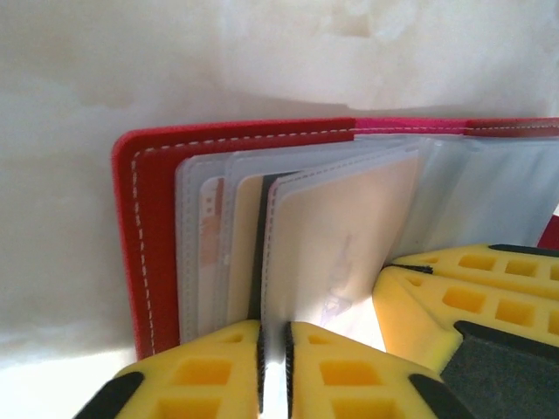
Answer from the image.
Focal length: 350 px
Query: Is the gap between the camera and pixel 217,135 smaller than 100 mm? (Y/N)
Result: Y
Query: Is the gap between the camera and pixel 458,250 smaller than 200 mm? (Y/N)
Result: Y
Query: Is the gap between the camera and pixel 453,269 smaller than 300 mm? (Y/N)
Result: Y
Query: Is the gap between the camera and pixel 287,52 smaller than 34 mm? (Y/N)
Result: N
